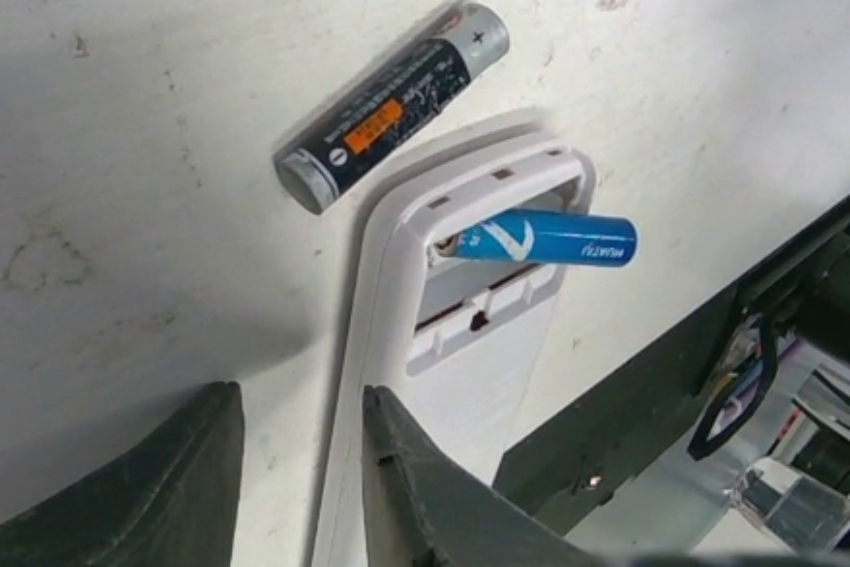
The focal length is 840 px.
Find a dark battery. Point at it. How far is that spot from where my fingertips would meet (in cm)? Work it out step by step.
Where the fingertips would meet: at (297, 398), depth ≈ 14.9 cm
Dark battery: at (407, 93), depth ≈ 12.6 cm
Forward = object depth - fingertip depth = 12.6 - 14.9 = -2.3 cm
Right of the fingertips ≈ 1.7 cm
Down from the fingertips ≈ -4.8 cm
Total distance = √(forward² + right² + down²) = √((-2.3)² + 1.7² + (-4.8)²) = 5.6 cm
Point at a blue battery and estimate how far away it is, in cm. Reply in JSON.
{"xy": [533, 235], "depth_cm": 15.7}
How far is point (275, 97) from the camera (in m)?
0.119
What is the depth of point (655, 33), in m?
0.185
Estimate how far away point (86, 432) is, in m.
0.131
